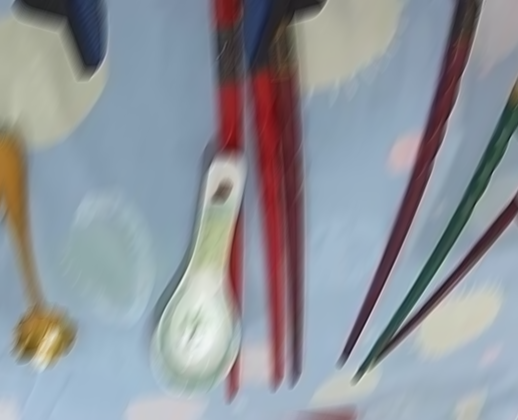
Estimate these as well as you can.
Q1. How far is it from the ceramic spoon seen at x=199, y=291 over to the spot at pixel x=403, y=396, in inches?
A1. The Euclidean distance from the ceramic spoon seen at x=199, y=291 to the spot at pixel x=403, y=396 measures 9.2 in.

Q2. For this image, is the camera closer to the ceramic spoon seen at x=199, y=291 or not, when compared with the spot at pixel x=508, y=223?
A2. Yes.

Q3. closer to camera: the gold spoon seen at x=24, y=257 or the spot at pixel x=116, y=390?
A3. Of the gold spoon seen at x=24, y=257 and the spot at pixel x=116, y=390, the shallower in depth is the gold spoon seen at x=24, y=257.

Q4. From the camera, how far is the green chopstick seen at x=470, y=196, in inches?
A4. The distance between the lens and the green chopstick seen at x=470, y=196 is 9.0 in.

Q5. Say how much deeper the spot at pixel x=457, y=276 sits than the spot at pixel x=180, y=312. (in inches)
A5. From the camera, the spot at pixel x=457, y=276 is more distant than the spot at pixel x=180, y=312 by 2.1 in.

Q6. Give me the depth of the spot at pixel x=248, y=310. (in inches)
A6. The spot at pixel x=248, y=310 has a depth from the camera of 9.4 in.

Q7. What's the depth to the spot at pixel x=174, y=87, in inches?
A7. The distance between the lens and the spot at pixel x=174, y=87 is 6.2 in.

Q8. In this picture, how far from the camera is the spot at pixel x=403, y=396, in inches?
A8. The distance between the lens and the spot at pixel x=403, y=396 is 14.2 in.

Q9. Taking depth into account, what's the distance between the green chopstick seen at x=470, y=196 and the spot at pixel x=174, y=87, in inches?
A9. From the green chopstick seen at x=470, y=196 to the spot at pixel x=174, y=87 it is 6.0 in.

